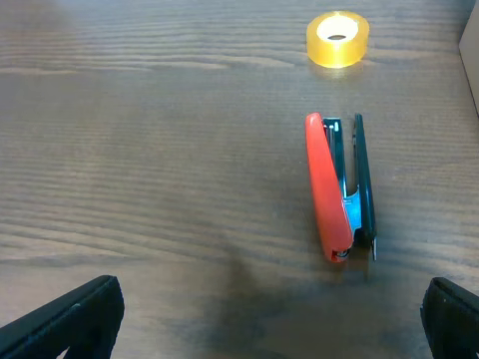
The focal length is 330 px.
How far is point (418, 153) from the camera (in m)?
0.222
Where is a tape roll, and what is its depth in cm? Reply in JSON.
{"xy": [339, 29], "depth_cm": 27.7}
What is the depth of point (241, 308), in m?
0.183
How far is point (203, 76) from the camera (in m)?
0.295
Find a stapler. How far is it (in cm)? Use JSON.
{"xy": [343, 209], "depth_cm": 18.1}
